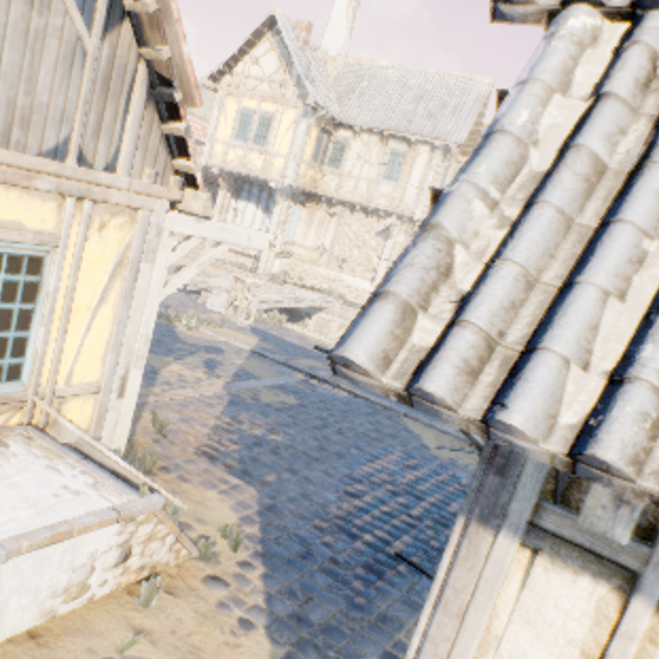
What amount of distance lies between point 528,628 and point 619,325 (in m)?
1.45

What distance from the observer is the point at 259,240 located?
7.49 metres

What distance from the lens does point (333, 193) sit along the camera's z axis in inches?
1168

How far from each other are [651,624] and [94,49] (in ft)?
17.2

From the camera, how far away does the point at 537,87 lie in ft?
6.43

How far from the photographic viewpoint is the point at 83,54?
526 cm

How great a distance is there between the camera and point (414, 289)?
166cm

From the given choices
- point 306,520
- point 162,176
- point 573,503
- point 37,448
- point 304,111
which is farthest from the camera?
point 304,111

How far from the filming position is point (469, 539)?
8.61 feet

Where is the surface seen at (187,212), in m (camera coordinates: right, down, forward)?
(-1.53, -1.23, 7.05)

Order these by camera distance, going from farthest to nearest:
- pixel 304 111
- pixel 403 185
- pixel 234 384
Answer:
pixel 403 185 > pixel 304 111 > pixel 234 384

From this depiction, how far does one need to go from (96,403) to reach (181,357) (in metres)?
6.12

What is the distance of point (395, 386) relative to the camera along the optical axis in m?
1.55

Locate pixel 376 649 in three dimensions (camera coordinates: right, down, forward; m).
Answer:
(0.34, 2.63, 5.63)

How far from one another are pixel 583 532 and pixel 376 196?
90.0 ft

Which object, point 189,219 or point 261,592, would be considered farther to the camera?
point 189,219

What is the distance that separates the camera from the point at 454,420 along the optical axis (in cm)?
153

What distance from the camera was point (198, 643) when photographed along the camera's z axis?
193 inches

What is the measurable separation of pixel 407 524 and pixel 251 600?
3107mm

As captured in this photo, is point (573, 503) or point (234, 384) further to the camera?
point (234, 384)

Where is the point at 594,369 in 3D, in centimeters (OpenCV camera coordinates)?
(52, 9, 151)

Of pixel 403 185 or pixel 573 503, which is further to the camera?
pixel 403 185

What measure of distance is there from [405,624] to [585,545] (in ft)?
13.8
